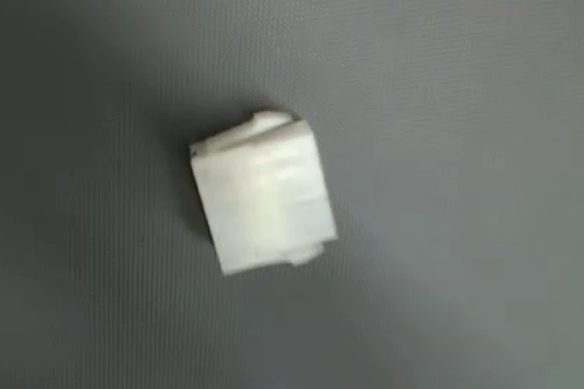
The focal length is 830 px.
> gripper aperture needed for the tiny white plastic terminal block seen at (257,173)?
Close to 2.5 centimeters.
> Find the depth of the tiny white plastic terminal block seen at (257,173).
Its depth is about 16.5 centimeters.
